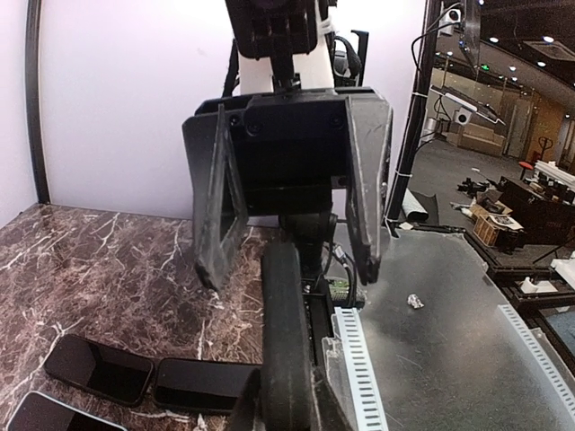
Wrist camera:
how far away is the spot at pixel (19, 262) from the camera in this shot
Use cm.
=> 46.6 centimeters
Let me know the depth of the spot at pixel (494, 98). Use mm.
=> 4177 millimeters
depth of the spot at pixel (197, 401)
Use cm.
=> 30.8 centimeters
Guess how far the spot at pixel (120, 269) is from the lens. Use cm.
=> 51.5 centimeters
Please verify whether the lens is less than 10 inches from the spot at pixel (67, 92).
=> no
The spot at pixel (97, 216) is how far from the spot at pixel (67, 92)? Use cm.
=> 35.2 centimeters
